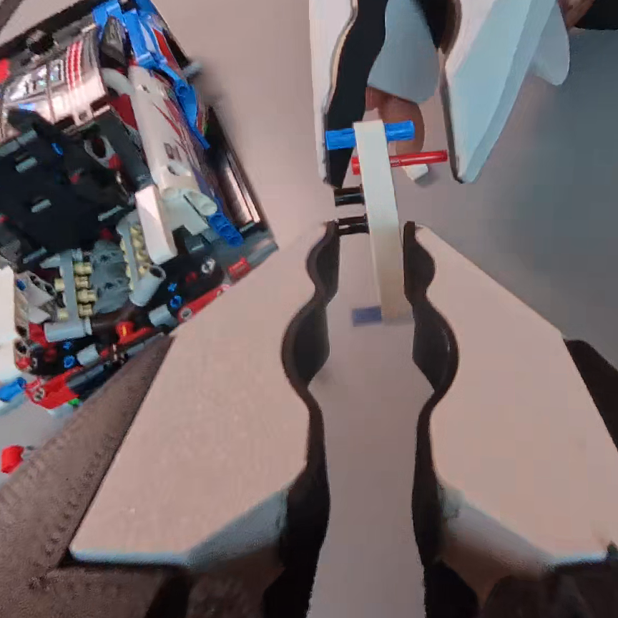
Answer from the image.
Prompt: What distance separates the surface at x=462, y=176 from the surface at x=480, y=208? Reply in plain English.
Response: The straight-line distance between the surface at x=462, y=176 and the surface at x=480, y=208 is 9.3 cm.

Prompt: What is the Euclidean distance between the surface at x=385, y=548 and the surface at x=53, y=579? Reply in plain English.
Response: Straight-line distance, the surface at x=385, y=548 to the surface at x=53, y=579: 13.7 cm.

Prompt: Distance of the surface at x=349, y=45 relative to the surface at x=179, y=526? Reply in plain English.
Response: A string stretched from the surface at x=179, y=526 to the surface at x=349, y=45 would measure 14.6 cm.

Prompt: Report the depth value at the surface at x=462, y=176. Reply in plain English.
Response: From the viewpoint of this photo, the surface at x=462, y=176 is 14.3 cm away.

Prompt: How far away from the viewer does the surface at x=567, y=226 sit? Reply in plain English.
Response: Measured from the camera, the surface at x=567, y=226 is 21.0 cm away.

